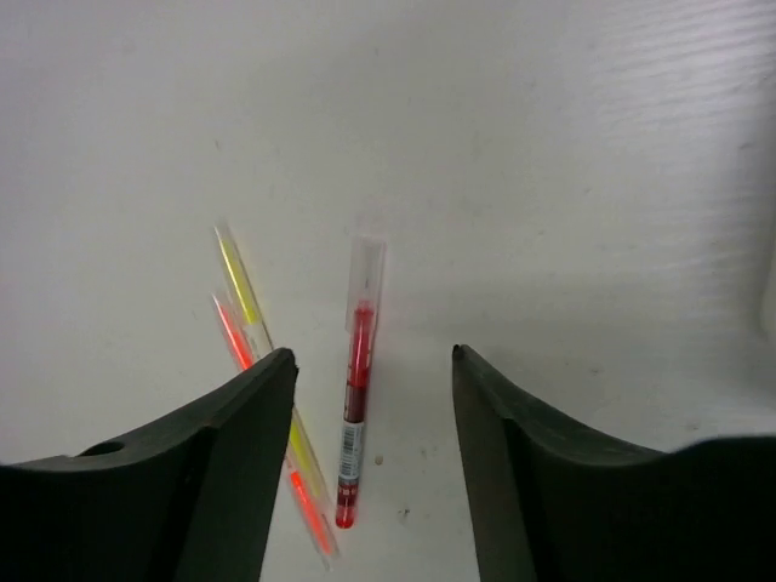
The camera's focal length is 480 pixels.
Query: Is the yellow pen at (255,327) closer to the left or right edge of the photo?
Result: Left.
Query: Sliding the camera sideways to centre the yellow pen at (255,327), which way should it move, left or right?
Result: Left.
